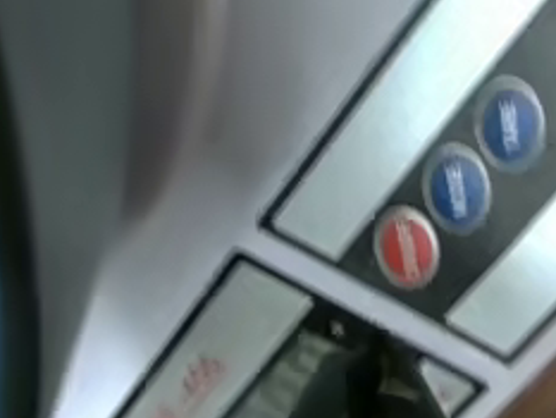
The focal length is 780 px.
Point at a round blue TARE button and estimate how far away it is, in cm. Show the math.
Pixel: (456, 185)
Opposite edges: (428, 198), (487, 178)
Span in pixels = sqrt((487 - 428)^2 + (198 - 178)^2) = 62 px
Actual span ≈ 1.0 cm
Distance = focal length * actual span / span in pixels = 780 * 1.0 / 62 = 12.6 cm
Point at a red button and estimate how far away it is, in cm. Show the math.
Pixel: (404, 232)
Opposite edges: (375, 247), (437, 247)
Span in pixels = 437 - 375 = 62 px
Actual span ≈ 1.1 cm
Distance = focal length * actual span / span in pixels = 780 * 1.1 / 62 = 13.8 cm
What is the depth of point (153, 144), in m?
0.128
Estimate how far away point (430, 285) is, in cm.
13.9
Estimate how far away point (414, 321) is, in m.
0.142
